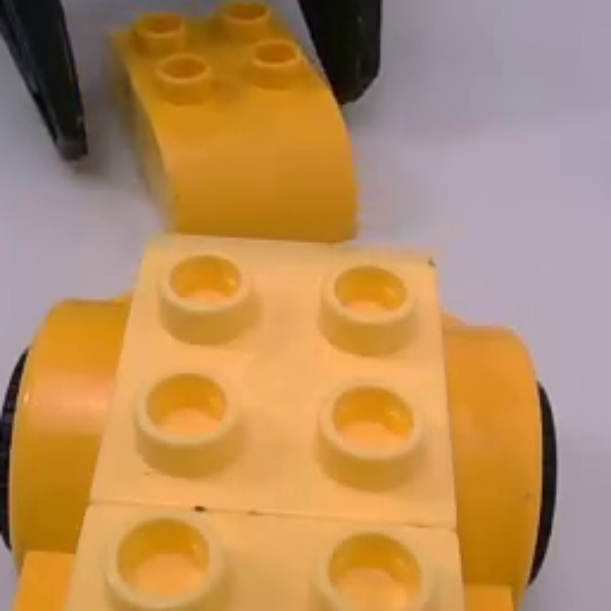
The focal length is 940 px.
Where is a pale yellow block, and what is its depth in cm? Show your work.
Pixel: (255, 338)
Opposite edges: (119, 366), (446, 390)
Apparent span = √((446 - 119)² + (390 - 366)²) = 328 px
True span ≈ 3.0 cm
Distance from the camera = focal length · true span / apparent span = 940 · 3.0 / 328 = 8.6 cm
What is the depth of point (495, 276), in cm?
15.2
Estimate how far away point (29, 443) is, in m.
0.092
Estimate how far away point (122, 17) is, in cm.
20.7
